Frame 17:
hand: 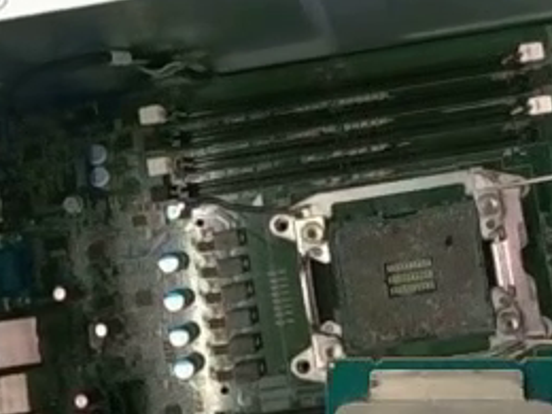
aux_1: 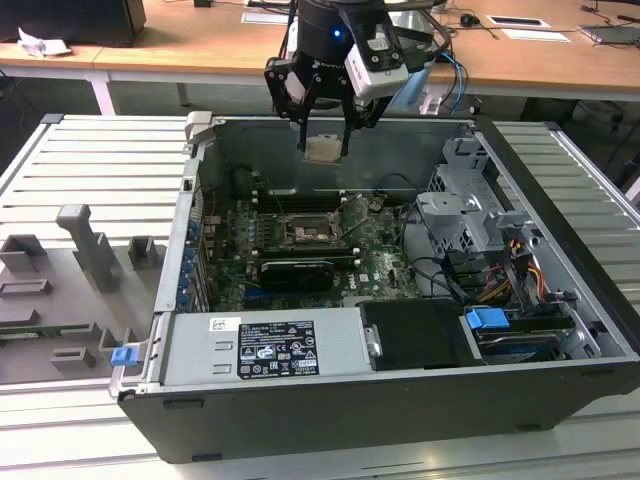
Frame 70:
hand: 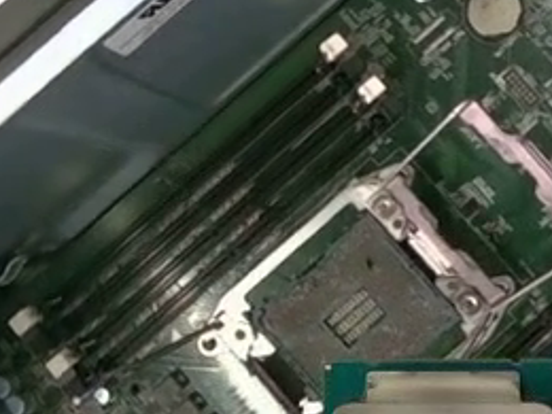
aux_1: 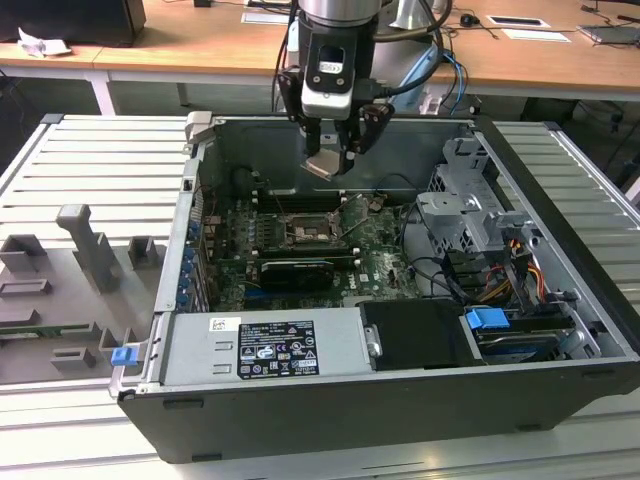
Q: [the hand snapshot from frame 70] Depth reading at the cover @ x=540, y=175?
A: 28.9 cm
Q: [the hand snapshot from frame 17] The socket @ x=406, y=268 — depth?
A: 32.7 cm
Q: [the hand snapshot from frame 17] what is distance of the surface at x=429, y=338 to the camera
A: 32.6 cm
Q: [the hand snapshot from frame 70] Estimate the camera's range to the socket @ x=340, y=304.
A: 31.1 cm
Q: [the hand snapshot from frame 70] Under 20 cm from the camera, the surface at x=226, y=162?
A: No
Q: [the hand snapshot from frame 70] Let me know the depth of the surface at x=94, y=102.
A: 23.4 cm
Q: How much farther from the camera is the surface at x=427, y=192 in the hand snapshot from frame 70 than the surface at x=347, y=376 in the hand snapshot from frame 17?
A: 14.9 cm
